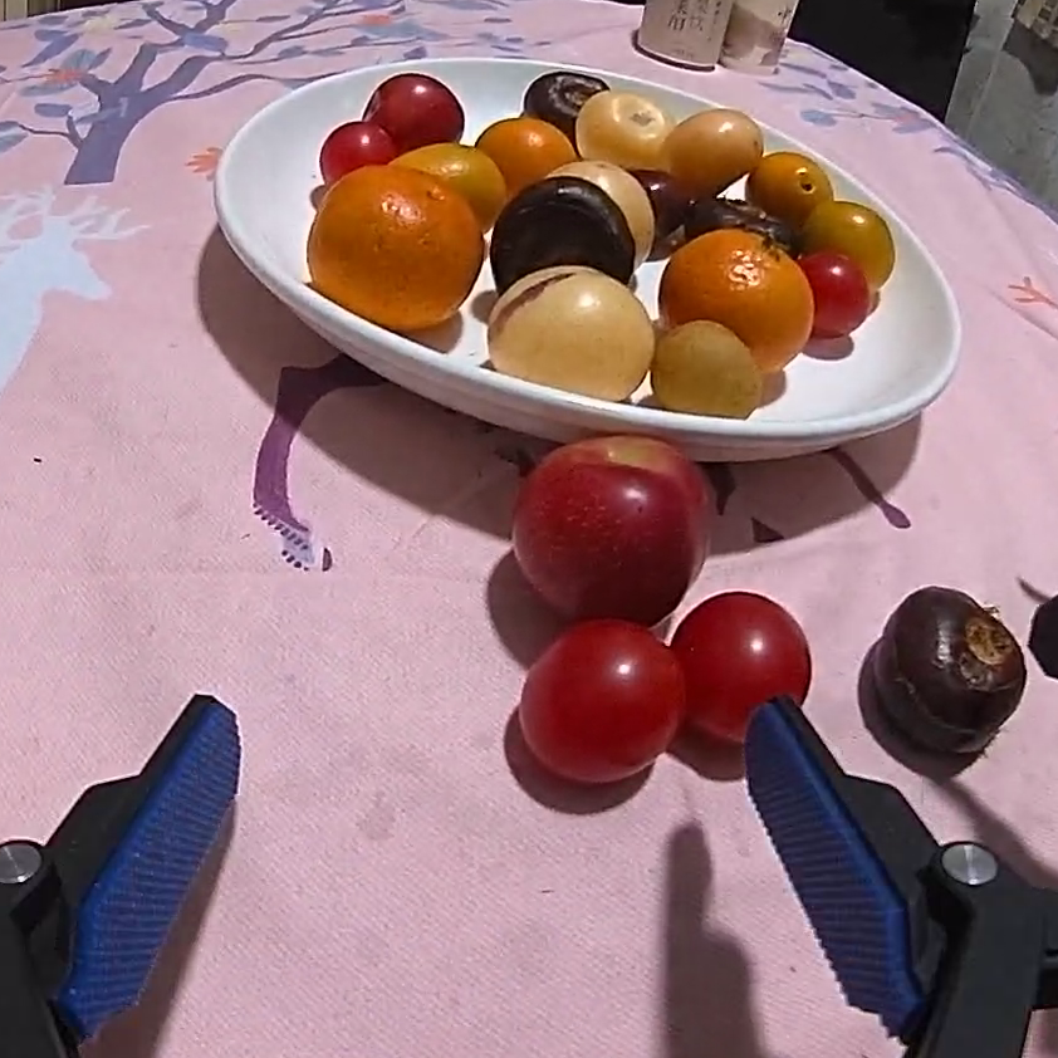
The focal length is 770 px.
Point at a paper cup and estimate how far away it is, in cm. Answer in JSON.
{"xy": [763, 0], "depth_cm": 48.0}
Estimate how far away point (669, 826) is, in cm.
13.3
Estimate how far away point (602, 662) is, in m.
0.128
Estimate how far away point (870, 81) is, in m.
0.576
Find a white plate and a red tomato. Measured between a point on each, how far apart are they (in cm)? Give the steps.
White plate: pixel (902, 357), depth ≈ 22.4 cm
Red tomato: pixel (602, 698), depth ≈ 12.5 cm
Gap across the image ≈ 14.2 cm
Depth gap = 22.4 - 12.5 = 9.9 cm
Straight-line distance = √(gap across the image² + depth gap²) = √(14.2² + 9.9²) = 17.3 cm
